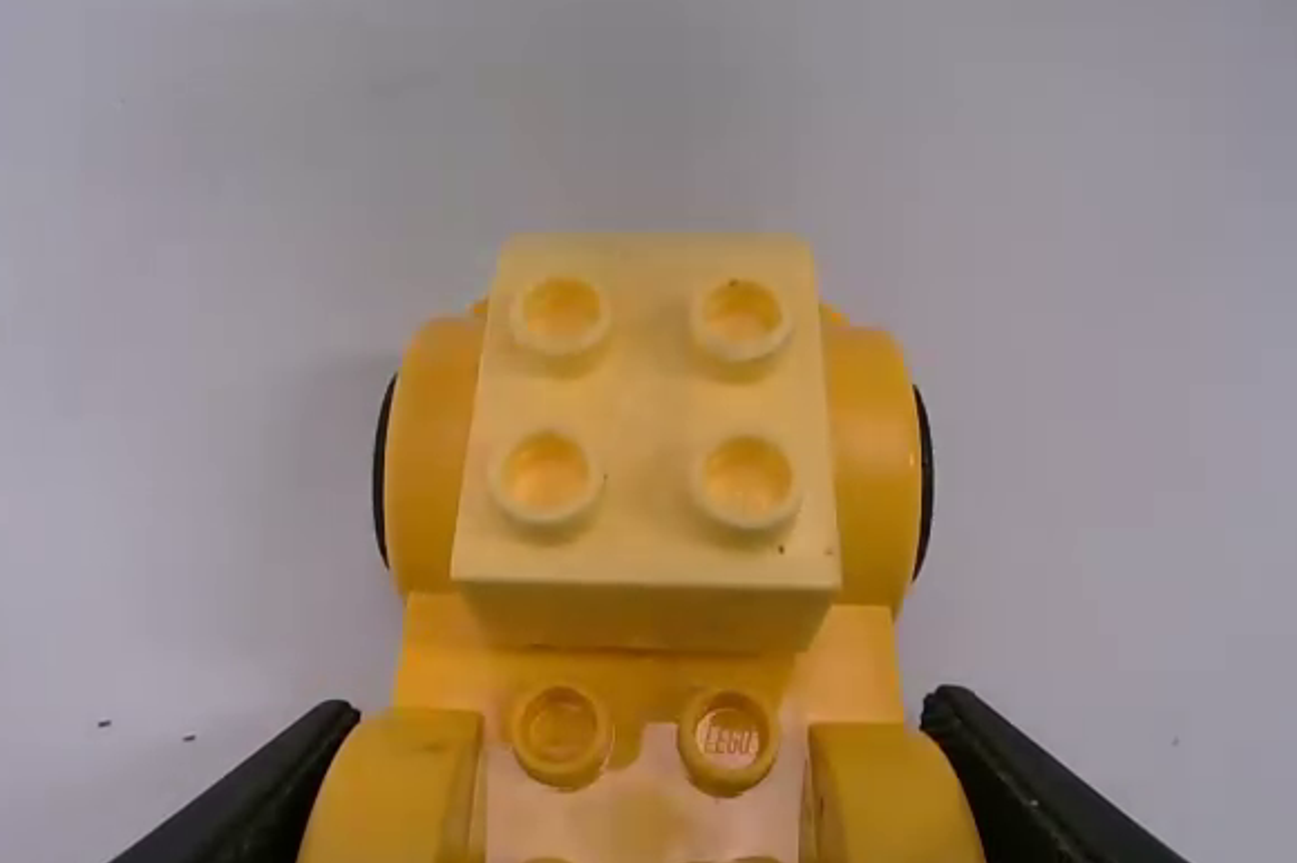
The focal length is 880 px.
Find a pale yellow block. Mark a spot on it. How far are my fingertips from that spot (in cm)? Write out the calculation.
Where the fingertips would meet: pixel (640, 745), depth ≈ 9.5 cm
Pale yellow block: pixel (640, 396), depth ≈ 8.0 cm
Ahead = object depth − fingertip depth = 8.0 − 9.5 = -1.5 cm
Right of the fingertips ≈ 0.0 cm
Down from the fingertips ≈ -3.7 cm
Straight-line distance = √(ahead² + right² + down²) = √((-1.5)² + 0.0² + (-3.7)²) = 4.0 cm
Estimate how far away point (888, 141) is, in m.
0.160
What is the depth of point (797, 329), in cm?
8.3
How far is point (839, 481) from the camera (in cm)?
8.9
